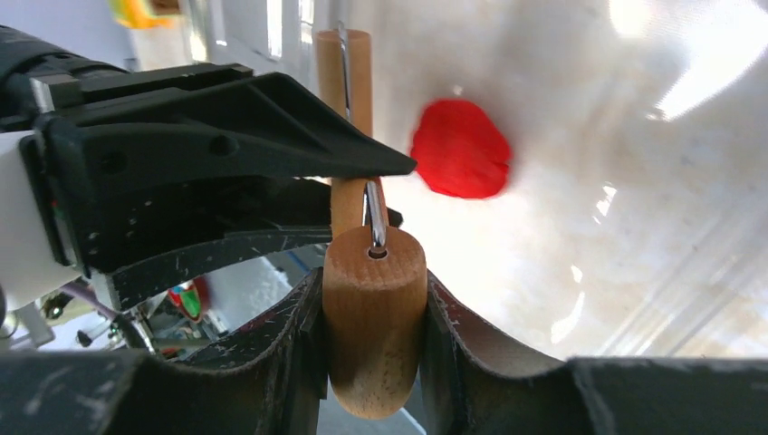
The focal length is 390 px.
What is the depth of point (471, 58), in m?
0.21
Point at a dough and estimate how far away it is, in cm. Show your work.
Position in the image: (460, 149)
Edges: (412, 141), (512, 157)
Span in pixels = √((512 - 412)² + (157 - 141)²) = 101 px
Actual span ≈ 6.1 cm
Depth = focal length · actual span / span in pixels = 390 · 6.1 / 101 = 23.6 cm
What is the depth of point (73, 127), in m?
0.11
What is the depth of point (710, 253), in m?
0.17
